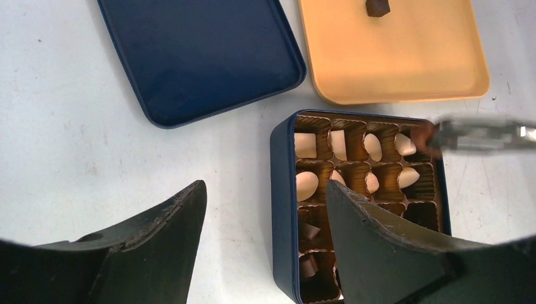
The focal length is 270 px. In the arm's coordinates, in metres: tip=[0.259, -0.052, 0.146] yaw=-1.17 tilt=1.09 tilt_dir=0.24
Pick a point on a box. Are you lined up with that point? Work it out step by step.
Box: at (282, 171)
Spot straight below the gripper: (228, 193)
Offset right in the image ≈ 0.049 m
Offset up in the image ≈ 0.020 m
Image right, in the arm's axes = (cos(yaw), sin(yaw)) = (cos(-1.17), sin(-1.17)) = (0.390, -0.921)
Image up, in the arm's axes = (-sin(yaw), cos(yaw)) = (0.921, 0.390)
Move = offset right × image right + offset up × image up = 0.049 × (0.390, -0.921) + 0.020 × (0.921, 0.390) = (0.038, -0.037) m
Target = tip + move = (0.259, -0.052) + (0.038, -0.037) = (0.297, -0.089) m
Distance to move = √(0.038² + (-0.037)²) = 0.053 m
Lined up (within 0.02 m)? 0.053 ≥ 0.02, so no
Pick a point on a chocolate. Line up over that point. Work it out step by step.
Chocolate: at (420, 136)
Spot straight below the gripper: (228, 193)
Offset right in the image ≈ 0.215 m
Offset up in the image ≈ 0.064 m
Image right, in the arm's axes = (cos(yaw), sin(yaw)) = (cos(-1.17), sin(-1.17)) = (0.390, -0.921)
Image up, in the arm's axes = (-sin(yaw), cos(yaw)) = (0.921, 0.390)
Move = offset right × image right + offset up × image up = 0.215 × (0.390, -0.921) + 0.064 × (0.921, 0.390) = (0.143, -0.173) m
Target = tip + move = (0.259, -0.052) + (0.143, -0.173) = (0.402, -0.225) m
Distance to move = √(0.143² + (-0.173)²) = 0.224 m
Lined up to begin with (within 0.02 m)? 0.224 ≥ 0.02, so no
